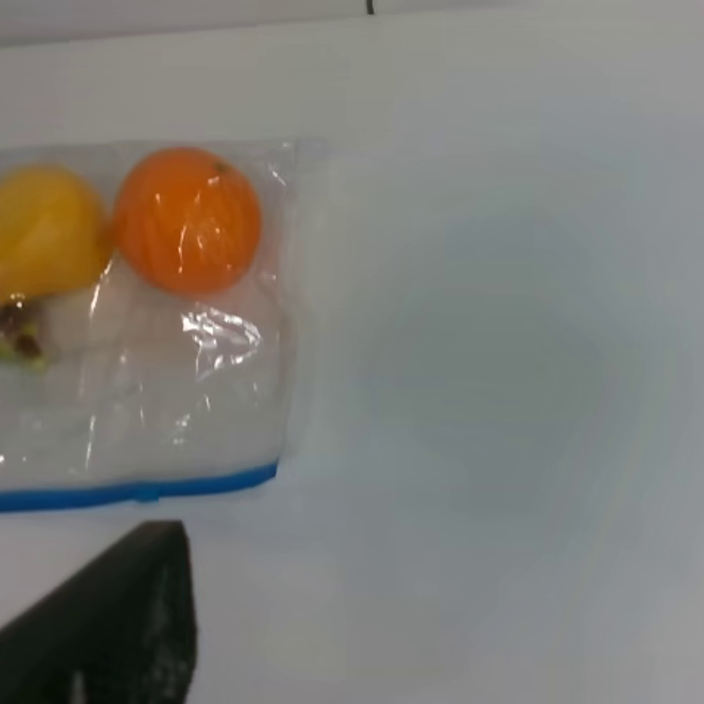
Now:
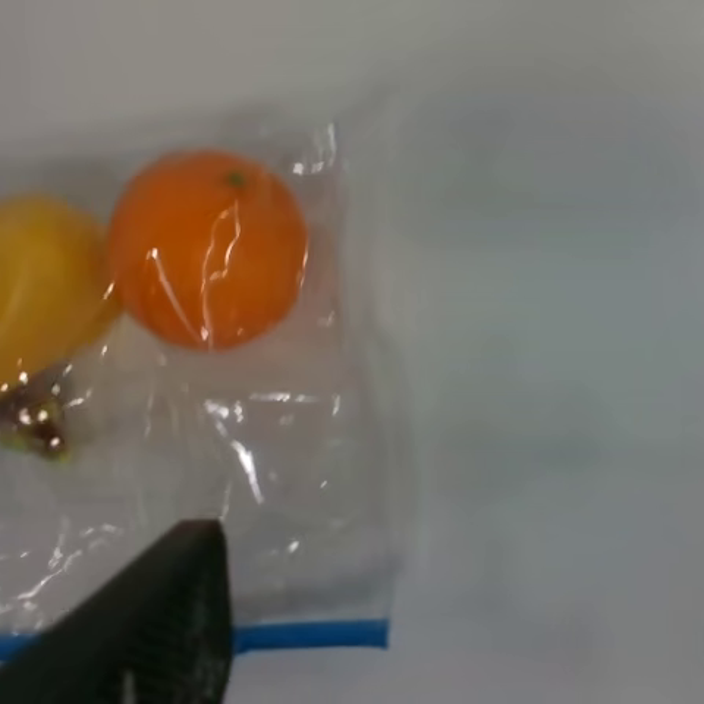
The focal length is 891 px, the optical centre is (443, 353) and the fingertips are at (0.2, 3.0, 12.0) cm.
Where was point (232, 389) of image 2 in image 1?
[186, 325]
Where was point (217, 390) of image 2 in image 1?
[173, 327]
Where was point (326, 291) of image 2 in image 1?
[271, 263]
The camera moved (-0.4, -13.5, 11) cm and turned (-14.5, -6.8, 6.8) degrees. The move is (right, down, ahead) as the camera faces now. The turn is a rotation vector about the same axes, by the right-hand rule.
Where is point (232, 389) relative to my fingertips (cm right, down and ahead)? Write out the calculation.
In image 1: (186, 325)
Lens distortion: small
Corrected for the turn = (186, 325) rotated by (14.5, 6.8, -6.8) degrees = (275, 122)
Shift in y = 122 − 389 = -267 px
Pixels from centre = 122 − 353 = -231 px
Depth = (focal length × move down − pixels from centre × move ahead) ÷ shift = (891 × (-13.5) − (-231) × 11) ÷ (-267) = (-12028.5 − (-2541)) ÷ (-267) = -9487.5 ÷ (-267) = 35.5 cm
Right of the camera = (x − centre x) × depth ÷ focal length = (232 − 443) × 35.5 ÷ 891 = -8.4 cm
Down from the camera = (y − centre y) × depth ÷ focal length = (389 − 353) × 35.5 ÷ 891 = 1.4 cm
From the fingertips = (right, down, depth) − fingertips = (-8.4, 1.4, 35.5) − (0.2, 3.0, 12.0) = (-8.6, -1.6, 23.5) cm
Is that point where the fingertips would close? no
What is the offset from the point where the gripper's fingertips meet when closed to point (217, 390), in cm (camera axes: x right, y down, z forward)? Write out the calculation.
In image 1: (173, 327)
Lens distortion: small
Corrected for the turn = (173, 327) rotated by (14.5, 6.8, -6.8) degrees = (263, 126)
Shift in y = 126 − 390 = -264 px
Pixels from centre = 126 − 353 = -227 px
Depth = (focal length × move down − pixels from centre × move ahead) ÷ shift = (891 × (-13.5) − (-227) × 11) ÷ (-264) = (-12028.5 − (-2497)) ÷ (-264) = -9531.5 ÷ (-264) = 36.1 cm
Right of the camera = (x − centre x) × depth ÷ focal length = (217 − 443) × 36.1 ÷ 891 = -9.2 cm
Down from the camera = (y − centre y) × depth ÷ focal length = (390 − 353) × 36.1 ÷ 891 = 1.5 cm
From the fingertips = (right, down, depth) − fingertips = (-9.2, 1.5, 36.1) − (0.2, 3.0, 12.0) = (-9.4, -1.5, 24.1) cm
Is that point where the fingertips would close? no
